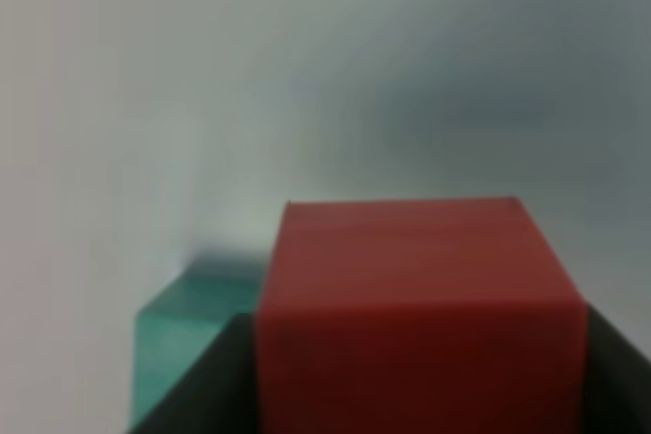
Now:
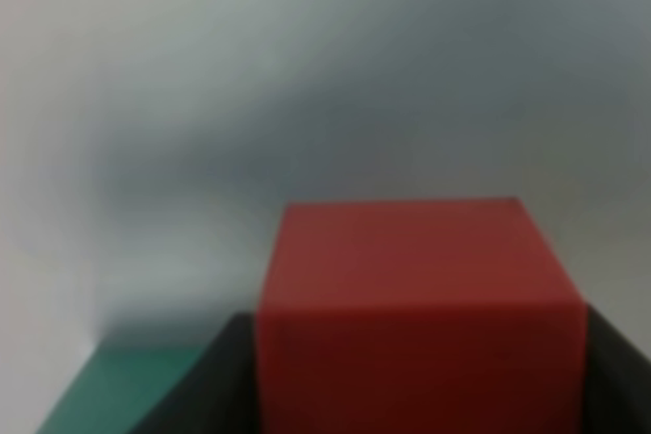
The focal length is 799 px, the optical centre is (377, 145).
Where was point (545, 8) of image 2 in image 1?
[488, 80]
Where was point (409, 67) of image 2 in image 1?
[396, 108]
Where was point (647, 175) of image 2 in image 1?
[547, 199]
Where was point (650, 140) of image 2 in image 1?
[550, 175]
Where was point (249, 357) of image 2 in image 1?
on the gripper
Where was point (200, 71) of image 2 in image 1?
[262, 95]
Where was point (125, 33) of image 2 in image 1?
[218, 65]
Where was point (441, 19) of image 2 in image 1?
[420, 79]
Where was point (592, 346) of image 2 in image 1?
on the gripper
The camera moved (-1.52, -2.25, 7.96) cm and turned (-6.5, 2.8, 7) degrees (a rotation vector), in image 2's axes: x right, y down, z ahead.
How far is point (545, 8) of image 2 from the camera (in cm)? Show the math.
Match in image 1: (488, 80)
Lens distortion: small
Without the rotation = (488, 80) rotated by (6.5, -2.8, -7) degrees = (436, -23)
Parallax in x = 436 − 545 = -109 px
Pixels from centre = 436 − 377 = 59 px
Depth = (focal length × move right − pixels from centre × move ahead) / parallax = (799 × (-1.52) − 59 × 7.96) / (-109) = (-1214.48 − 469.64) / (-109) = -1684.12 / (-109) = 15.5 cm
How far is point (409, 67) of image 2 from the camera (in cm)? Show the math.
Match in image 1: (396, 108)
Lens distortion: small
Without the rotation = (396, 108) rotated by (6.5, -2.8, -7) degrees = (347, 17)
Parallax in x = 347 − 409 = -62 px
Pixels from centre = 347 − 377 = -30 px
Depth = (focal length × move right − pixels from centre × move ahead) / parallax = (799 × (-1.52) − (-30) × 7.96) / (-62) = (-1214.48 − (-238.8)) / (-62) = -975.68 / (-62) = 15.7 cm
